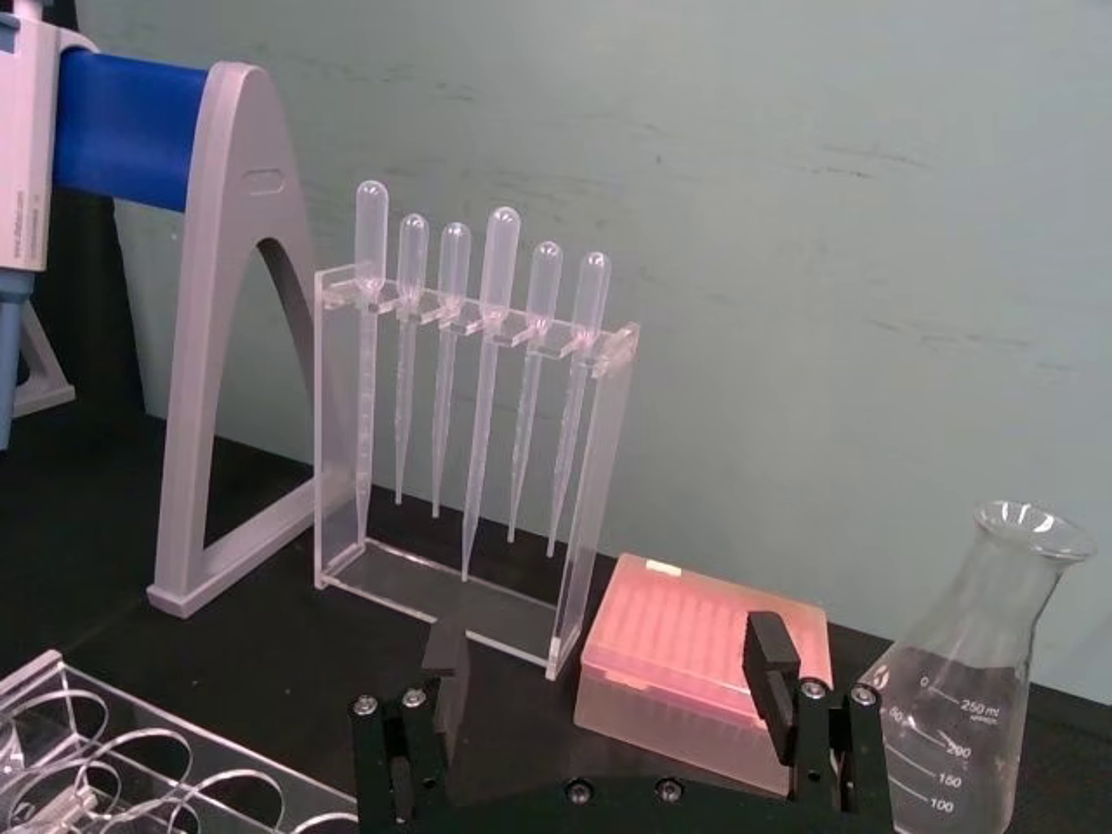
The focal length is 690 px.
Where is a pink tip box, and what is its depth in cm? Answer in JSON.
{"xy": [695, 668], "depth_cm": 31.3}
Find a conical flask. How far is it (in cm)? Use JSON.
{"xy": [973, 668], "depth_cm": 28.1}
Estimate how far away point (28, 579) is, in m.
0.384
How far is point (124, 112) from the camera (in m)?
0.337
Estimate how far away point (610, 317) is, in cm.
70.6
